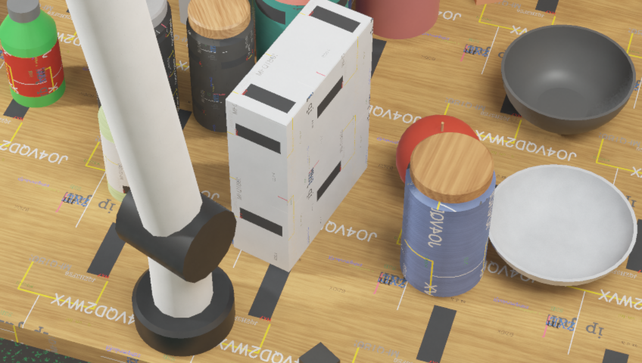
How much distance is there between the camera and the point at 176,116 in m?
1.217

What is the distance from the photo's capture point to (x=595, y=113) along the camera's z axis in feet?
5.246

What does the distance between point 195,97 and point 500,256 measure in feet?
1.096

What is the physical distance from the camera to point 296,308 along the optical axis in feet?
4.756

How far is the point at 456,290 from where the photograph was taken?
4.745 feet

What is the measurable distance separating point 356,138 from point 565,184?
0.657ft

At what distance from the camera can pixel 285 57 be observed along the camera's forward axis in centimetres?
137.9

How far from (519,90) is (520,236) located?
0.177 meters

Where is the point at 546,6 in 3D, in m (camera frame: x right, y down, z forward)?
(0.236, -0.183, 1.707)

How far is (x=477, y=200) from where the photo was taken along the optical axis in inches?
53.78

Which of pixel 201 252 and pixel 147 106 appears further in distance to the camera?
pixel 201 252

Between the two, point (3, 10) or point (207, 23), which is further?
point (3, 10)

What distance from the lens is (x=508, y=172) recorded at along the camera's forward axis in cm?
155.6

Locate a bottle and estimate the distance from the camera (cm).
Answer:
(32, 54), 155.4 cm

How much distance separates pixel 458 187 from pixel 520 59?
0.300m

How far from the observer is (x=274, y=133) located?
134.4cm

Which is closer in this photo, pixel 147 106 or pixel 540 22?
pixel 147 106

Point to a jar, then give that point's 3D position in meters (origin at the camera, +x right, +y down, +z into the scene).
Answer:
(447,214), at (0.105, 0.027, 1.365)

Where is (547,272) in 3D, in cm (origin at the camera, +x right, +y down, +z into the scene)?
(20.4, 8.2, 147.2)
